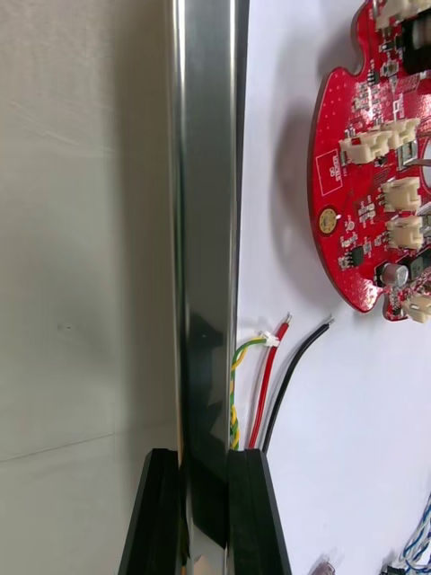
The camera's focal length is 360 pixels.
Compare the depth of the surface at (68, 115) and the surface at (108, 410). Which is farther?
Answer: surface at (108, 410)
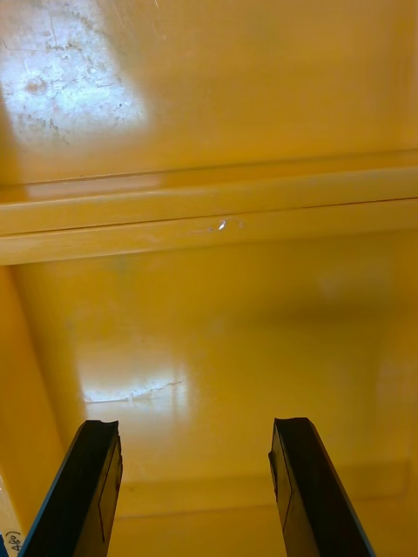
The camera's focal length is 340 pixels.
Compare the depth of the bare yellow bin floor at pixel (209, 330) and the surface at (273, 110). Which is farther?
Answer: bare yellow bin floor at pixel (209, 330)
